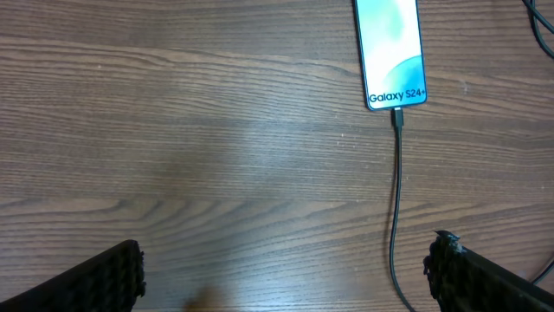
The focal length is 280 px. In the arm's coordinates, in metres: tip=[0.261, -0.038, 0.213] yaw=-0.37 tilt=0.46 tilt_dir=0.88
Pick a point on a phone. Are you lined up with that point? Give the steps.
Phone: at (389, 35)
Where the gripper would land: (246, 181)
Offset right in the picture: about 0.164 m
Offset up in the picture: about 0.170 m
Picture right, in the arm's axes = (cos(yaw), sin(yaw)) = (cos(-0.37), sin(-0.37)) = (0.932, -0.362)
Picture up, in the arm's axes = (-sin(yaw), cos(yaw)) = (0.362, 0.932)
Move = offset right * picture right + offset up * picture up = 0.164 * (0.932, -0.362) + 0.170 * (0.362, 0.932) = (0.214, 0.099) m
New position = tip + move = (0.261, -0.038) + (0.214, 0.099) = (0.475, 0.061) m
Distance to move = sqrt(0.214^2 + 0.099^2) = 0.236 m
Lined up (within 0.02 m)? 0.236 >= 0.02, so no
